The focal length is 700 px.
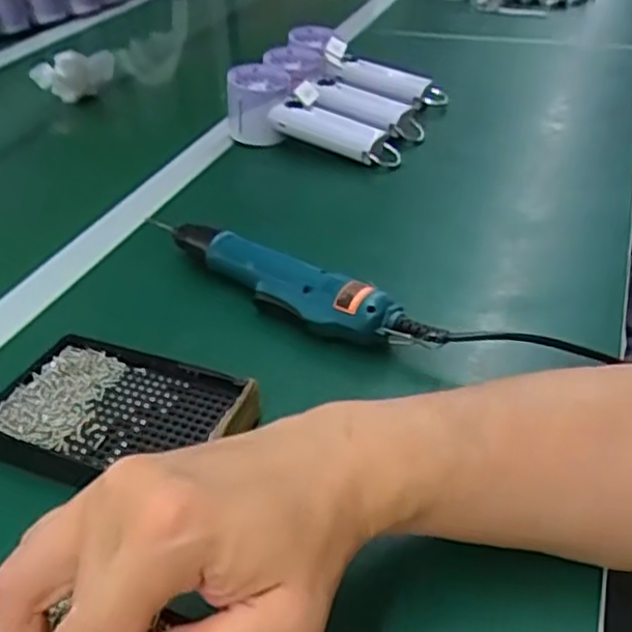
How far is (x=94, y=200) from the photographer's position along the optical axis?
39.79 inches

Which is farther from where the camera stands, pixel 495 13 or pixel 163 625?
pixel 495 13

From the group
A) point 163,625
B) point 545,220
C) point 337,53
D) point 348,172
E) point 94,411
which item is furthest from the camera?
point 337,53

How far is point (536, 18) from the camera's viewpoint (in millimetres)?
1089

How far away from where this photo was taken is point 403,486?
264 millimetres

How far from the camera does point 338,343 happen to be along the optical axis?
46.7 cm

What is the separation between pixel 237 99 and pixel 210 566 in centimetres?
57.9

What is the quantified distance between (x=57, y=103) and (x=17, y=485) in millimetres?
631

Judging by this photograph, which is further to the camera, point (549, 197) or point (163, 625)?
point (549, 197)

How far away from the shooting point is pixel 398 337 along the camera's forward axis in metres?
0.45

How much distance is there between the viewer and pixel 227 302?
525mm

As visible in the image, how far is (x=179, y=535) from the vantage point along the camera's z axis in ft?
0.70

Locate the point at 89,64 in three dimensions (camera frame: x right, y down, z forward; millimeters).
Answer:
(-272, -301, 869)

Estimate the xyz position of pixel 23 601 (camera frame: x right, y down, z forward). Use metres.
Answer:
(-0.102, 0.100, 0.244)

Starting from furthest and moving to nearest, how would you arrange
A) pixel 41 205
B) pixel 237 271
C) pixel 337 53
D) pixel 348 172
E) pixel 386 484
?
pixel 41 205
pixel 337 53
pixel 348 172
pixel 237 271
pixel 386 484

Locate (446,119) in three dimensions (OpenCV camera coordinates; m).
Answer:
(0.150, -0.225, 0.821)

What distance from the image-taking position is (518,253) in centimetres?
55.7

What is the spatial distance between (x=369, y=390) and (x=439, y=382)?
47 millimetres

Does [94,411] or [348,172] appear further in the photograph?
[348,172]

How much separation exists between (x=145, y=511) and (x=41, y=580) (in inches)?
2.38

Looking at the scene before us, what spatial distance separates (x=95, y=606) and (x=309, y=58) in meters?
0.70

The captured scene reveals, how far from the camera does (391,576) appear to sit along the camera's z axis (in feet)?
1.11

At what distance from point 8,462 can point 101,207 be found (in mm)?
684
